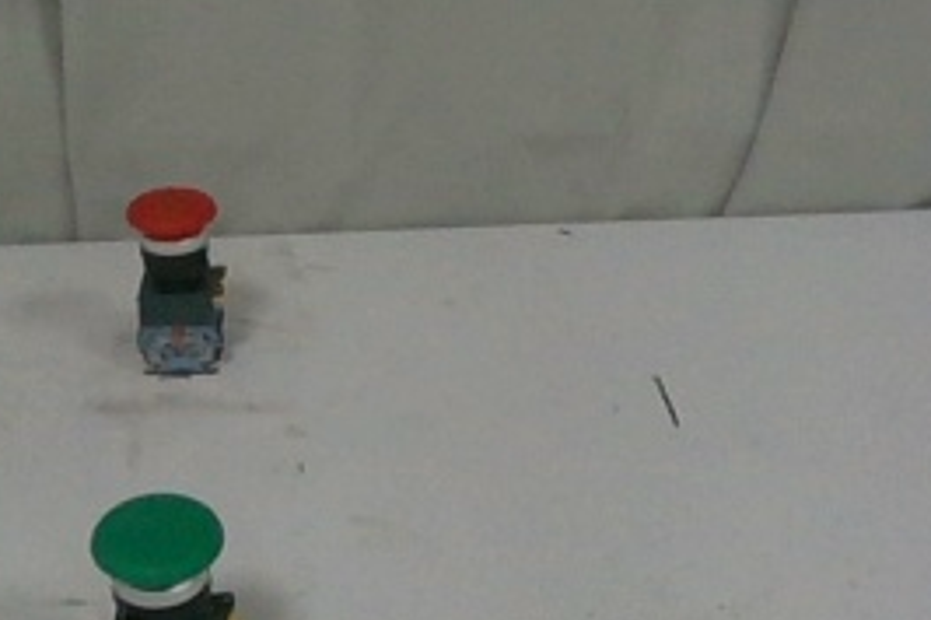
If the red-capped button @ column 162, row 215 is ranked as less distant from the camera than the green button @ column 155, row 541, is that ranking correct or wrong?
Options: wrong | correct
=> wrong
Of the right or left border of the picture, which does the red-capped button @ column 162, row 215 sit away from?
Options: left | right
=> right
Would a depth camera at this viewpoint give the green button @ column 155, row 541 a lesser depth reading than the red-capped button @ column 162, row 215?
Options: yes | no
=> yes
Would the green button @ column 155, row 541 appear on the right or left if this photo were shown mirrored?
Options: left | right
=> right
